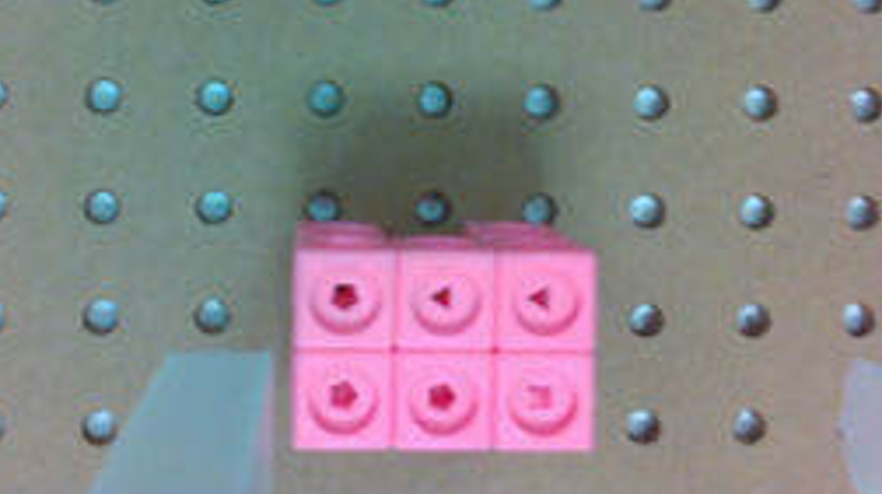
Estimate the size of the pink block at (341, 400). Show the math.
Real span ≈ 1.8 cm
Opposite edges: (341, 352), (341, 450)
Span in pixels = 450 - 352 = 98 px
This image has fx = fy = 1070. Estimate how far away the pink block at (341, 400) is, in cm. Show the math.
Depth = focal length · real span / span in pixels = 1070 · 1.8 / 98 = 19.7 cm
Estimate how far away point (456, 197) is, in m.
0.235
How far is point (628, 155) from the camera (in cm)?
23.7
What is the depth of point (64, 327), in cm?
23.2
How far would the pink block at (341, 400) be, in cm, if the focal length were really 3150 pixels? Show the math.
Depth = focal length · real span / span in pixels = 3150 · 1.8 / 98 = 57.9 cm
